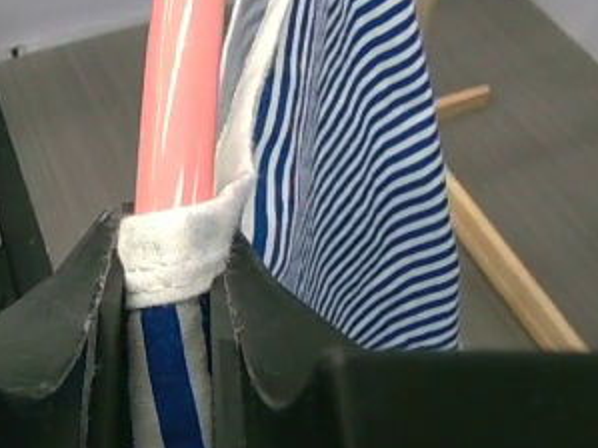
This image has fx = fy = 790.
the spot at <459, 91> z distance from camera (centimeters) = 95.4
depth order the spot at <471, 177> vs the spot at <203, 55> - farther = spot at <471, 177>
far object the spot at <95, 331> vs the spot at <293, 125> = spot at <293, 125>
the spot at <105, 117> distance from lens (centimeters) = 86.8
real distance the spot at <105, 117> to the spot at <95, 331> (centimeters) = 81.9
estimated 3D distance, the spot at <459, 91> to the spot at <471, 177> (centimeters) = 13.1
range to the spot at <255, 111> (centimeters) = 13.3
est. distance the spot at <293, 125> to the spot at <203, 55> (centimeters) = 4.9
